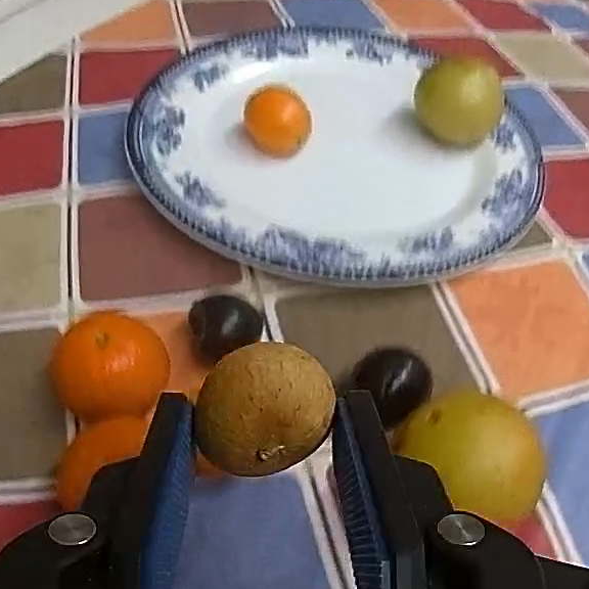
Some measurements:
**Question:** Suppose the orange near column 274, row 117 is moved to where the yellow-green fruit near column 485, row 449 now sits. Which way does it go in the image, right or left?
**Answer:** Right

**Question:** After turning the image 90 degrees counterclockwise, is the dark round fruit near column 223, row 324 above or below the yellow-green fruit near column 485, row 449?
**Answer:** Below

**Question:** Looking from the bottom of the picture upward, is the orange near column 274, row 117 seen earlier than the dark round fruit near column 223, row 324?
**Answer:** No

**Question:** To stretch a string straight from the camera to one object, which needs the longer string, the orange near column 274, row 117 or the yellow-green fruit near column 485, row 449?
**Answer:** The orange

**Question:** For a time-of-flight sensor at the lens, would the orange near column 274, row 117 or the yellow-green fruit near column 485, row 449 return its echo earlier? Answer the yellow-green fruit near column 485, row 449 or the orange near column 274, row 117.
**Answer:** The yellow-green fruit

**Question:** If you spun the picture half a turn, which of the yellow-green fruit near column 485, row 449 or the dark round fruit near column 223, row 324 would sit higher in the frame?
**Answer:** The yellow-green fruit

